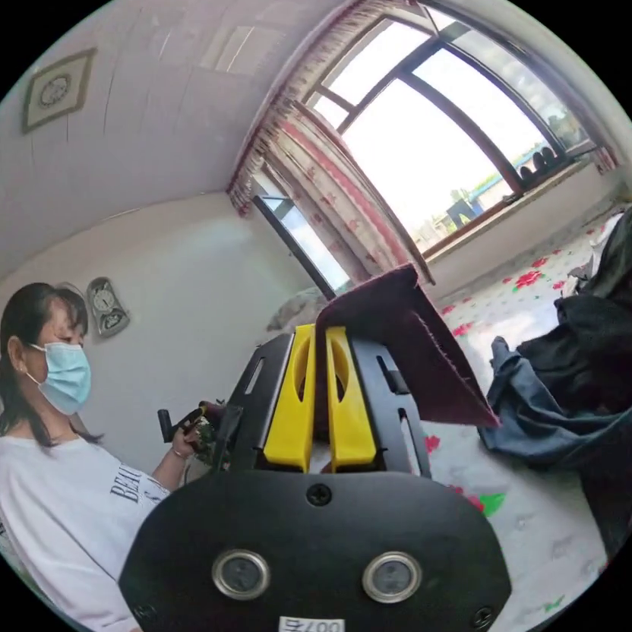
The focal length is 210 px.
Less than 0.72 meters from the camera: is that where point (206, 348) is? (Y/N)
N
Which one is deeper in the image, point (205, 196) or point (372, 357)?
point (205, 196)
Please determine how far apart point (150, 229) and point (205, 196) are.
0.8 meters
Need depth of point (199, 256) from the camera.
1.9 meters
